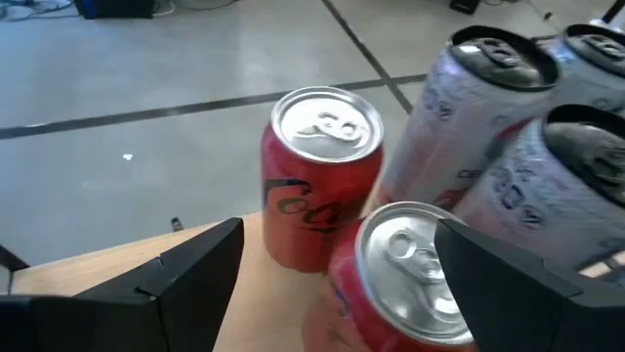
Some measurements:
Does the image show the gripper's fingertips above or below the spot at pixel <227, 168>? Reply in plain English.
In the image, the gripper's fingertips are below the spot at pixel <227, 168>.
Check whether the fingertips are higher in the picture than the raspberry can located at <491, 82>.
No.
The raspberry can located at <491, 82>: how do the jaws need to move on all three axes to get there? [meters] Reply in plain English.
0.069 meters to the right, 0.048 meters up and 0.050 meters forward in the gripper frame.
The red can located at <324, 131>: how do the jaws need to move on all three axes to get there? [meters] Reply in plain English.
0.006 meters to the left, 0.025 meters up and 0.053 meters forward in the gripper frame.
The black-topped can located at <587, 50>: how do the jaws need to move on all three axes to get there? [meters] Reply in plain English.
0.137 meters to the right, 0.063 meters up and 0.086 meters forward in the gripper frame.
